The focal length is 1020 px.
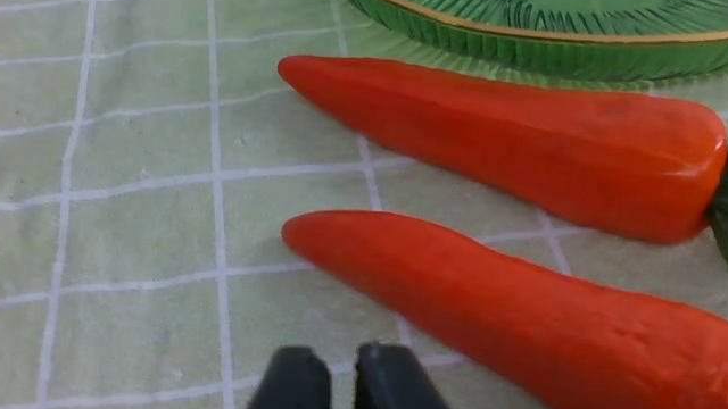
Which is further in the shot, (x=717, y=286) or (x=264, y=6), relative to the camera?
(x=264, y=6)

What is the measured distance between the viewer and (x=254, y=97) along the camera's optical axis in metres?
0.352

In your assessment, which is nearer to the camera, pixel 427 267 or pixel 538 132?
pixel 427 267

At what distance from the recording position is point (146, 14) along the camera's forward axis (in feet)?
1.289

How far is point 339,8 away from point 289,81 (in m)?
0.060

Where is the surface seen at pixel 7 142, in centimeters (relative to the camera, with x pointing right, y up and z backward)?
(-12.0, 2.1, -33.9)

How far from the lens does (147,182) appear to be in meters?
0.322

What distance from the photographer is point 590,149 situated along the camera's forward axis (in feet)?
0.921

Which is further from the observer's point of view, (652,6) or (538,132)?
(652,6)

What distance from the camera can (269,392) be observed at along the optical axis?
0.336 feet

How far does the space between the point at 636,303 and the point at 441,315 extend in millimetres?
48

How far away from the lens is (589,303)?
0.790ft

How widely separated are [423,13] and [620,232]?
0.091 m

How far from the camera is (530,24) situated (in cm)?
37.6

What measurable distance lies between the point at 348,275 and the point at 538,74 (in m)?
0.105

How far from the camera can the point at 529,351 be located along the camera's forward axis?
0.243 metres

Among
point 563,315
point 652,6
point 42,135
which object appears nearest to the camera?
point 563,315

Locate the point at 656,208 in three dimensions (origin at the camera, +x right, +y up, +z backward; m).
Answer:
(0.077, -0.001, -0.275)

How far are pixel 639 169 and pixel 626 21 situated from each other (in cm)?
11.9

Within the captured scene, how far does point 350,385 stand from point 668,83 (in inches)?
6.19

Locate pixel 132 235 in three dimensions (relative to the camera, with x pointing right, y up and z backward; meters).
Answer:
(-0.070, -0.009, -0.306)

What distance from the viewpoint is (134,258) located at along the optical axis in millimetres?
300

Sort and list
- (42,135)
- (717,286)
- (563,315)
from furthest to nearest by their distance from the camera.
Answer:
(42,135) > (717,286) > (563,315)
